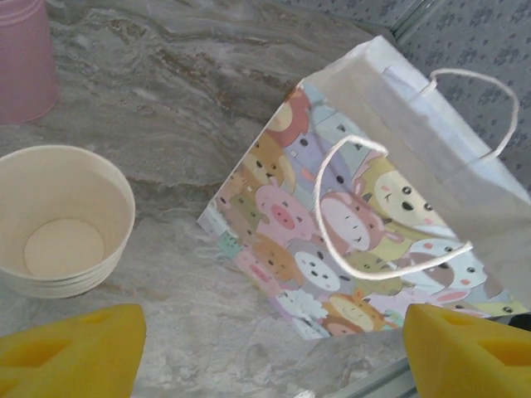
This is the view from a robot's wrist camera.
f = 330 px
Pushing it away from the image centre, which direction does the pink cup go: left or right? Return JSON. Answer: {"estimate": "left"}
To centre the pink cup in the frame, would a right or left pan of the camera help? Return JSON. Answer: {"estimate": "left"}
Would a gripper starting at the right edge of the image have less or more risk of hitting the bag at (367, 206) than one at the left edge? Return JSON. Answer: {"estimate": "more"}
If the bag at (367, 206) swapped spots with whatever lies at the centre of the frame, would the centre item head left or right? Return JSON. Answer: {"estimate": "right"}
